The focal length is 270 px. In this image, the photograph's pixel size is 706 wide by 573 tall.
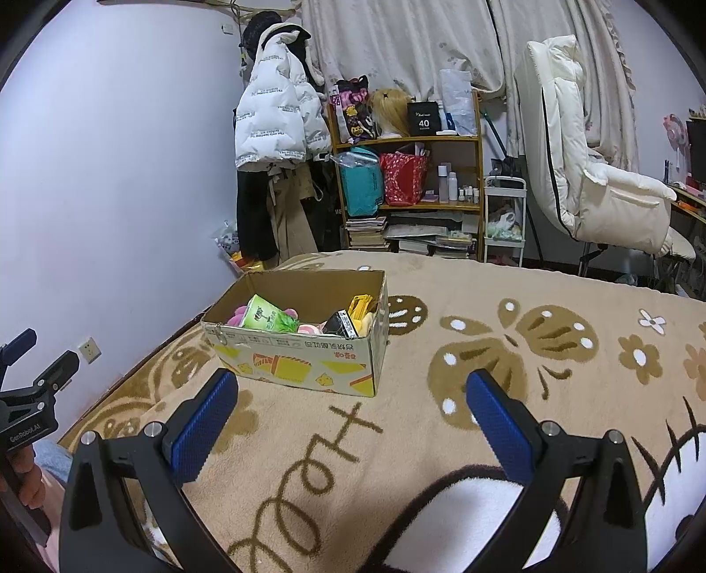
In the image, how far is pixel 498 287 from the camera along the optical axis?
51.7cm

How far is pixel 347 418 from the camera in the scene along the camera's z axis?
315 millimetres

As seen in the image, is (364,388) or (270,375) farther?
(270,375)

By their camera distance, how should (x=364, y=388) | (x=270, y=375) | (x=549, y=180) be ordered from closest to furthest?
(x=364, y=388)
(x=270, y=375)
(x=549, y=180)

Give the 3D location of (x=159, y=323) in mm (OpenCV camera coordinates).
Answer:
(-926, 150, 1068)

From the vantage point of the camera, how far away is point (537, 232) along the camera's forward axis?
1211 millimetres

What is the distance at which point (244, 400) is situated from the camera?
34.9 centimetres

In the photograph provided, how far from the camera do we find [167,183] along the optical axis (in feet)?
3.25

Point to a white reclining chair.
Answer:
[587, 176]

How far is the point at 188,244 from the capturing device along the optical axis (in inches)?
45.92

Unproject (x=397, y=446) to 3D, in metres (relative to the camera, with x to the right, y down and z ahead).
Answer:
(0.051, 0.174, 0.270)

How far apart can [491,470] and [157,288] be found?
4.470 feet

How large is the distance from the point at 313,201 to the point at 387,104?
0.62 meters

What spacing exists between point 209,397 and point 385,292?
30.5 cm

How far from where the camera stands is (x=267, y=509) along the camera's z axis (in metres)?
0.21

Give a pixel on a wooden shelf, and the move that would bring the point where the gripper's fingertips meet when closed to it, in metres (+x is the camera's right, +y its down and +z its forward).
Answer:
(441, 206), offset (0.410, -0.431, 1.034)

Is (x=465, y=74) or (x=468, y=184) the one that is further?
(x=468, y=184)

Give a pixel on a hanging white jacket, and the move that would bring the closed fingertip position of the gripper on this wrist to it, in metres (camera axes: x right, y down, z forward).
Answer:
[278, 128], offset (-0.291, -0.686, 0.781)

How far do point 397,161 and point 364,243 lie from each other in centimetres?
44.2

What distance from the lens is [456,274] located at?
1.934ft
